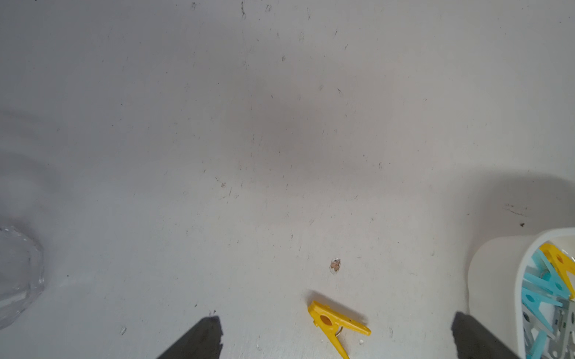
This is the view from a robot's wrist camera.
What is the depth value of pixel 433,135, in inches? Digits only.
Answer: 9.5
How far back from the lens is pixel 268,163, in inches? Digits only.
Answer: 8.6
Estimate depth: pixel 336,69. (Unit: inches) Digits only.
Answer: 9.3
